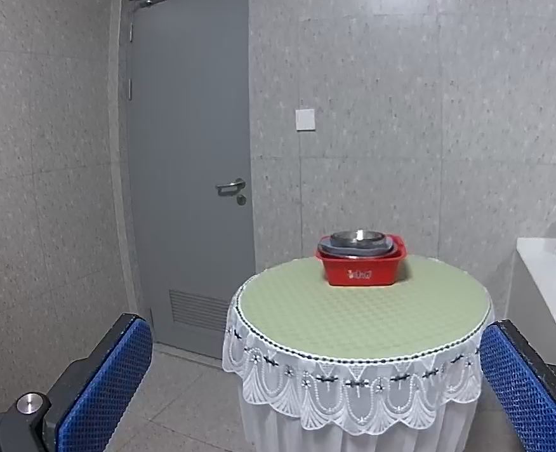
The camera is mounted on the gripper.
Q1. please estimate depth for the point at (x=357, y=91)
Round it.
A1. 1.5 metres

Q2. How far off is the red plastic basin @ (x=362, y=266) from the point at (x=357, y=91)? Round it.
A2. 0.9 metres

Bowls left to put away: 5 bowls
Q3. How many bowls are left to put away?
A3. 5 bowls

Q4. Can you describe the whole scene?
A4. A round table covered with a green and white lace-trimmed cloth stands in a room with speckled grey walls and a tiled floor. A red container with bowls nested in it sits on the table, and a closed grey door with a metal handle is behind it to the left. Two blue-padded gripper fingers reach in from the lower corners.

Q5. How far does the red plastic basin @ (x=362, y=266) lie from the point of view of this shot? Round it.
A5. 0.9 metres

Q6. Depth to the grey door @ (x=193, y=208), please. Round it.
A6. 2.0 metres

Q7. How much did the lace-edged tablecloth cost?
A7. Can't tell from the photo.

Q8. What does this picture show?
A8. A round table with a green top and white lace skirt holds a red container with bowls stacked in it, in front of a grey door and wall.

